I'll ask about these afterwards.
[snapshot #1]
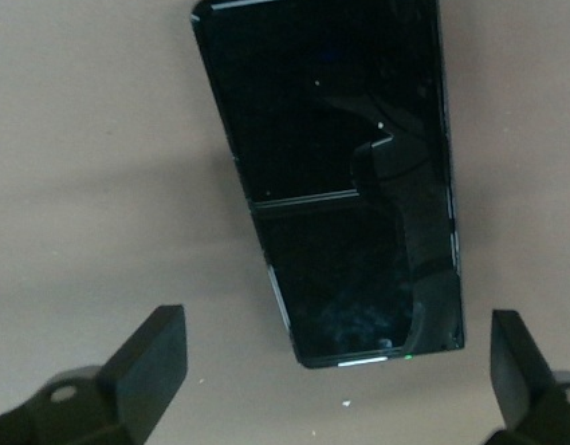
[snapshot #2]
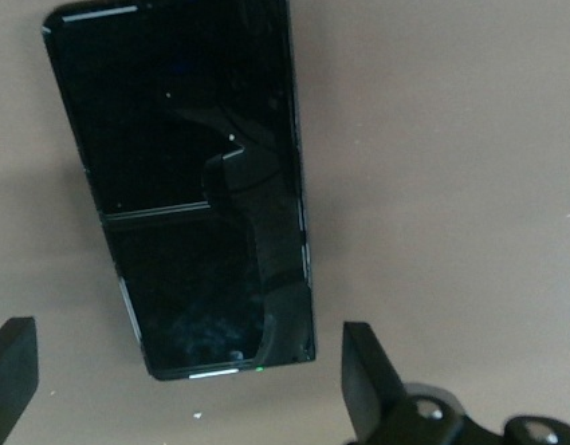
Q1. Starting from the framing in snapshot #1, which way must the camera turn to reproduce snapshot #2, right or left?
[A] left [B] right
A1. [B] right

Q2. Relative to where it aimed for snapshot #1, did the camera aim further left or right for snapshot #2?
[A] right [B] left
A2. [A] right

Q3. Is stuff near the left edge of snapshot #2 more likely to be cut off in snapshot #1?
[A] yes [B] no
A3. [B] no

